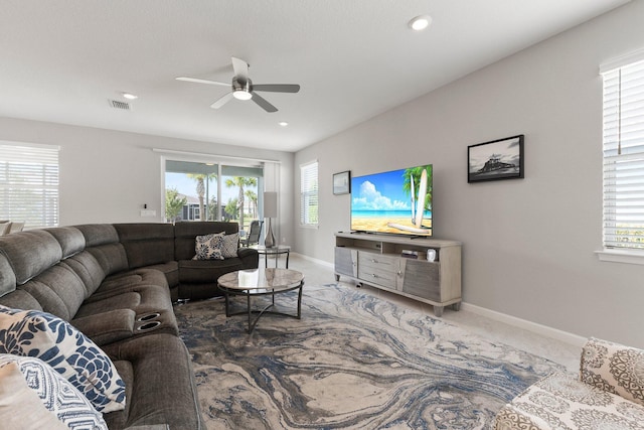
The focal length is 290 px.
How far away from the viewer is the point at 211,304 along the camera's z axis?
3312 millimetres

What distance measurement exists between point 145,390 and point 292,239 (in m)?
6.06

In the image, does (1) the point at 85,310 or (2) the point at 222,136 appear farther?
(2) the point at 222,136

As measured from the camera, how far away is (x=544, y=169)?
8.32ft

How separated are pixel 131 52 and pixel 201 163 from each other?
11.9 feet

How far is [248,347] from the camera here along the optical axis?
2.27m

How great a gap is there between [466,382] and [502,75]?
278 centimetres

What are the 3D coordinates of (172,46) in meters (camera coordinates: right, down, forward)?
(-1.36, -1.52, 2.61)

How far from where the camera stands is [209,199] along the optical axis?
630 centimetres

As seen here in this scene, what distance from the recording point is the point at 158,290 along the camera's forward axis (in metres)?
2.32

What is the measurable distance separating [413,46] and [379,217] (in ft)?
6.68

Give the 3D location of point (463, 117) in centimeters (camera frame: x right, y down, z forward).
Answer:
(157, -108, 320)

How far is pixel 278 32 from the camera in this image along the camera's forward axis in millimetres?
2406

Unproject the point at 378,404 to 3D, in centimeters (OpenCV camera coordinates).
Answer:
(32, 106, 162)

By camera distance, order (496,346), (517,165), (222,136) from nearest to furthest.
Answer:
(496,346) → (517,165) → (222,136)

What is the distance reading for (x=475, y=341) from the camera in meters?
2.38

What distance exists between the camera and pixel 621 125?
7.00ft

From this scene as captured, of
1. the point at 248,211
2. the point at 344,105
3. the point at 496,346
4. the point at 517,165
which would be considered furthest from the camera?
the point at 248,211

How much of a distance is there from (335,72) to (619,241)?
112 inches

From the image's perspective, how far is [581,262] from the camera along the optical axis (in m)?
2.33

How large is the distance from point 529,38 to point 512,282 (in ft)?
7.23

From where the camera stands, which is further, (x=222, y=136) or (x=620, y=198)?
(x=222, y=136)
